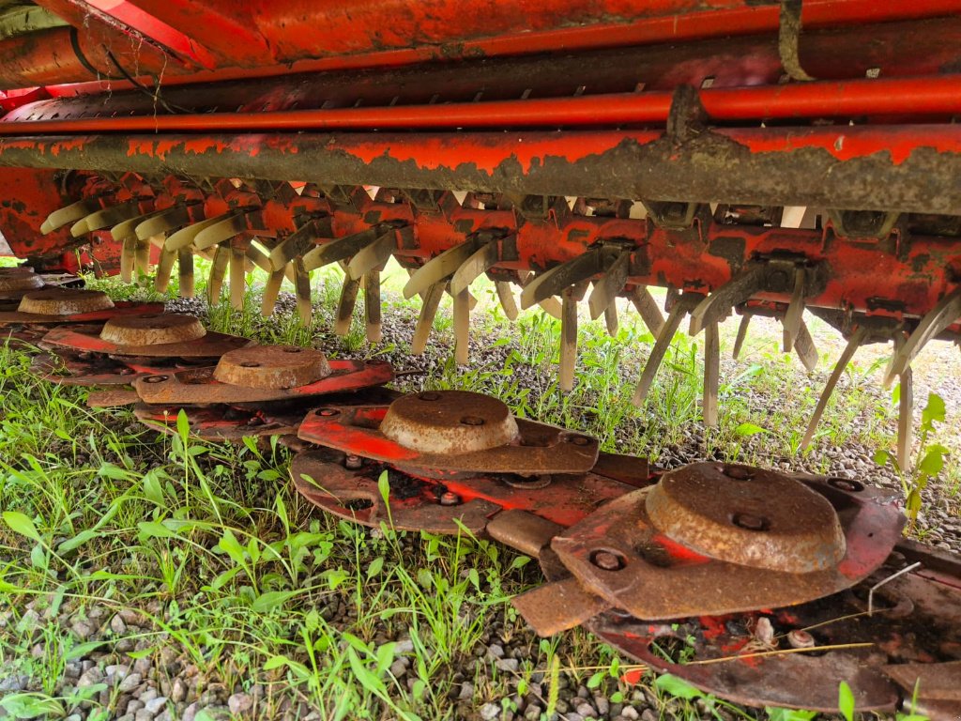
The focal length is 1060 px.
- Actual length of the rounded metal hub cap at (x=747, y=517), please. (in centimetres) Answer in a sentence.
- From one end to the other, the rounded metal hub cap at (x=747, y=517) is roughly 20 centimeters.
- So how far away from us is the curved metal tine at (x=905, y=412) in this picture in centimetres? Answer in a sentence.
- Along the camera's viewing axis, the curved metal tine at (x=905, y=412) is 125 centimeters out.
